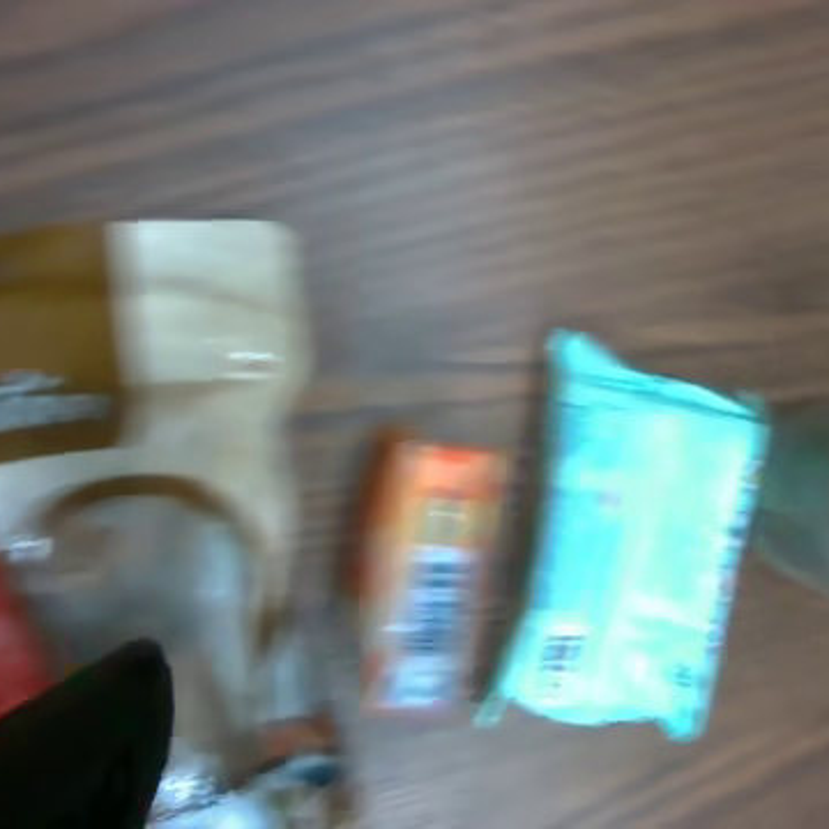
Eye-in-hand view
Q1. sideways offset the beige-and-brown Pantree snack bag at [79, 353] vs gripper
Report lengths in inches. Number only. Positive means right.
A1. -4.5

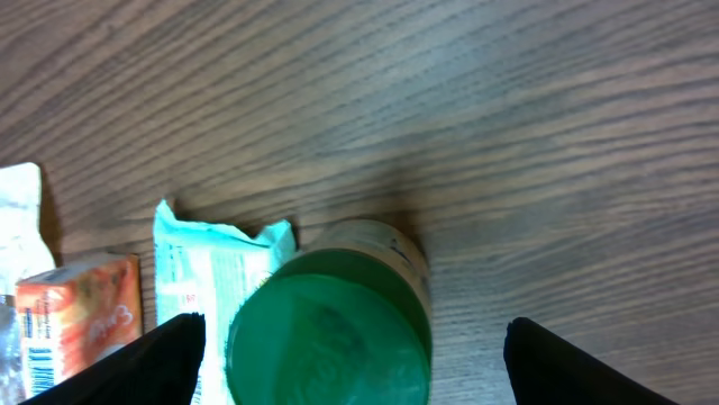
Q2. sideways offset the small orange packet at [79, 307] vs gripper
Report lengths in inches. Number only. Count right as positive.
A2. -5.4

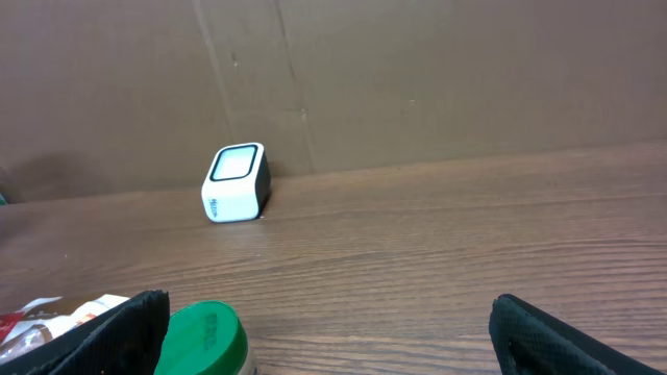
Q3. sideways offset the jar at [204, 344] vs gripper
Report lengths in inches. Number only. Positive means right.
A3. -3.2

